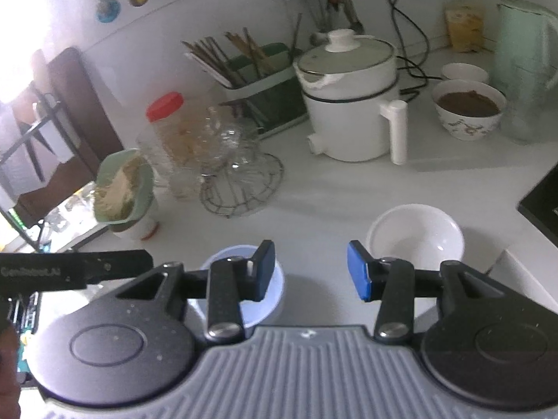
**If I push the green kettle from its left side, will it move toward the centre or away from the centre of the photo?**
away from the centre

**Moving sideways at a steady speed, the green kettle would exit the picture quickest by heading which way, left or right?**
right

